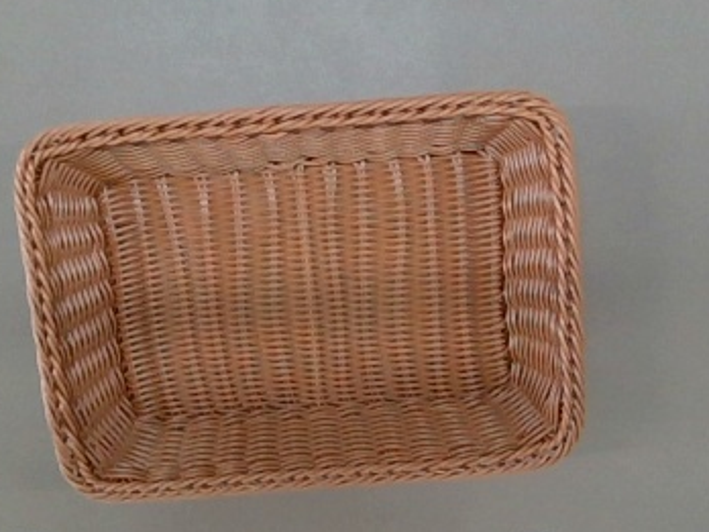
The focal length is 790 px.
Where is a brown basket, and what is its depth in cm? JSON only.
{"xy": [324, 292], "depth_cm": 54.9}
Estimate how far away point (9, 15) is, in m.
0.522
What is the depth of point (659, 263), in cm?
55.2
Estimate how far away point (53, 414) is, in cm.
50.1
